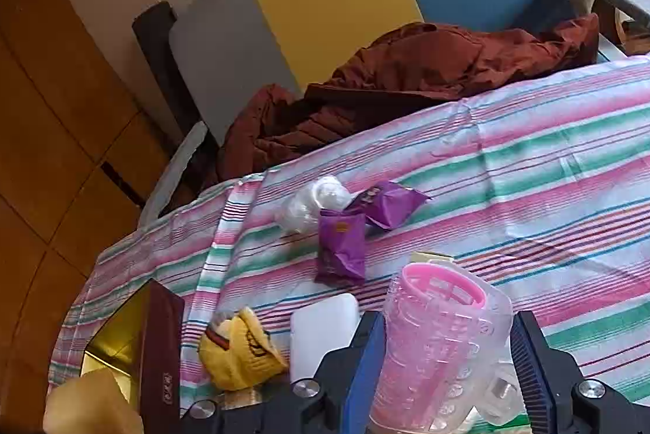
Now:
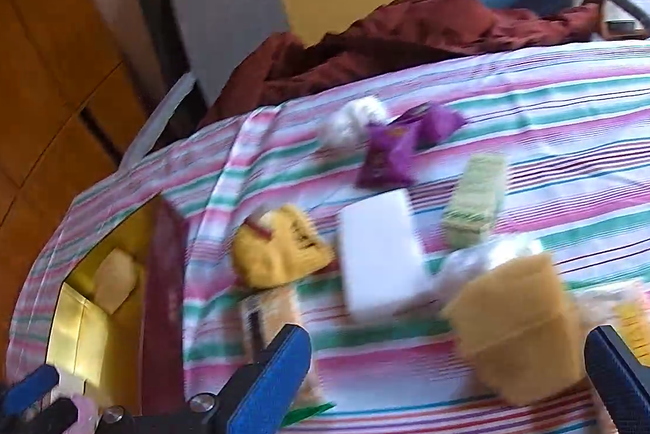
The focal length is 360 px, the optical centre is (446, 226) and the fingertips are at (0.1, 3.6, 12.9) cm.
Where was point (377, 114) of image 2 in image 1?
[334, 196]
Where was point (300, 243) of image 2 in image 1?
[255, 352]
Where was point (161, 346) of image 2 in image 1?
[159, 427]
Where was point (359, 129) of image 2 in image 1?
[317, 214]
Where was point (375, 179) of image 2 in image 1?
[330, 275]
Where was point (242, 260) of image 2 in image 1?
[207, 365]
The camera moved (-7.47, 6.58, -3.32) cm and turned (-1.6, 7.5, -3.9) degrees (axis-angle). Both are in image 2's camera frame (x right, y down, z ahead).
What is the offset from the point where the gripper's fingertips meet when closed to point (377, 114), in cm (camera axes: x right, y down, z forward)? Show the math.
Same point in image 1: (334, 196)
Lens distortion: small
Without the rotation = (334, 196) rotated by (1.6, -7.5, 3.9) degrees = (282, 174)
Disparity in x = 282 − 377 = -95 px
Pixels from centre = 282 − 446 = -164 px
Depth = (focal length × move right − pixels from centre × move ahead) ÷ disparity = (360 × (-7.47) − (-164) × (-3.32)) ÷ (-95) = (-2689.2 − 544.48) ÷ (-95) = -3233.68 ÷ (-95) = 34.0 cm
Right of the camera ≈ -6.9 cm
Down from the camera ≈ -11.1 cm
Offset = (right, down, depth) − fingertips = (-6.9, -11.1, 34.0) − (0.1, 3.6, 12.9) = (-7.0, -14.7, 21.1) cm
If I closed now, would that point be between the fingertips? no
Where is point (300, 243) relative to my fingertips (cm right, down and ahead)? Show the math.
Same point in image 1: (255, 352)
Lens distortion: too large to triangulate
Estimated depth ≈ 24.7 cm
Right of the camera ≈ -10.6 cm
Down from the camera ≈ 1.3 cm
Offset = (right, down, depth) − fingertips = (-10.6, 1.3, 24.7) − (0.1, 3.6, 12.9) = (-10.7, -2.3, 11.8) cm
If I closed now, would that point be between the fingertips? no
